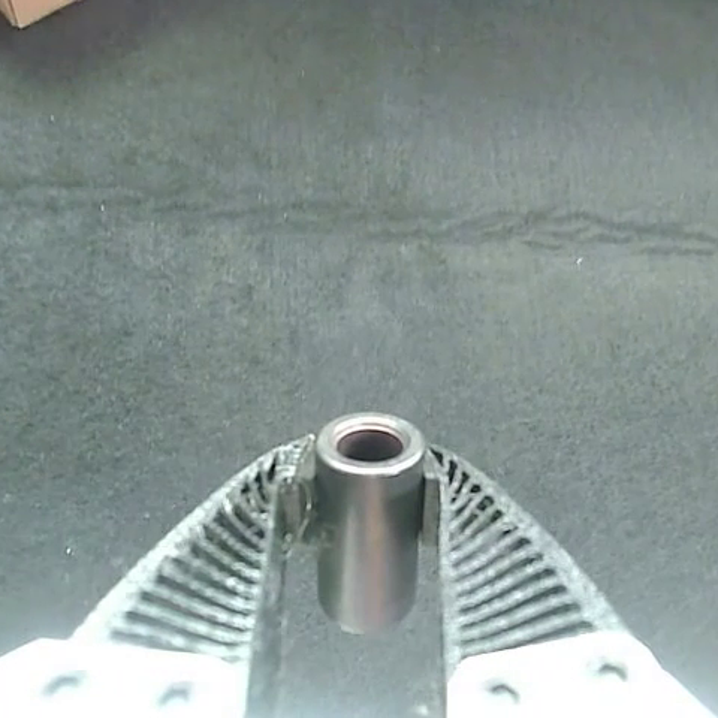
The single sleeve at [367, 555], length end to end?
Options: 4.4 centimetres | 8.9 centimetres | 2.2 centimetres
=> 4.4 centimetres
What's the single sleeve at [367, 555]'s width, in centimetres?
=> 2.1 centimetres.
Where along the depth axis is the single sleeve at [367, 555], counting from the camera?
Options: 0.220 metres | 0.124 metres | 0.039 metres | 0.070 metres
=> 0.124 metres
